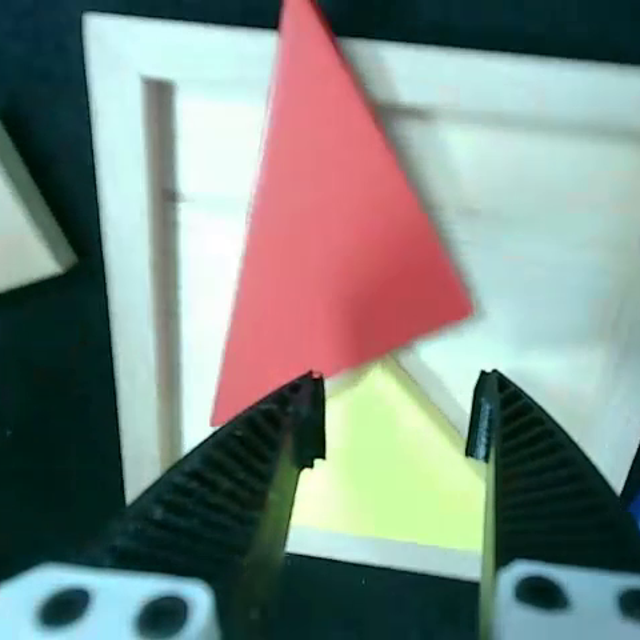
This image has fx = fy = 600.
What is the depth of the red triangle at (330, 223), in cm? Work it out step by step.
Physical span ≈ 3.9 cm
Opposite edges: (250, 210), (440, 243)
Span in the image = √((440 − 250)² + (243 − 210)²) = 193 px
Distance from the camera = focal length × physical span / span in the image = 600 × 3.9 / 193 = 12.1 cm
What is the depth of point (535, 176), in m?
0.120
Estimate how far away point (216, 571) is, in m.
0.081
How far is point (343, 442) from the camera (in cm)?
14.9
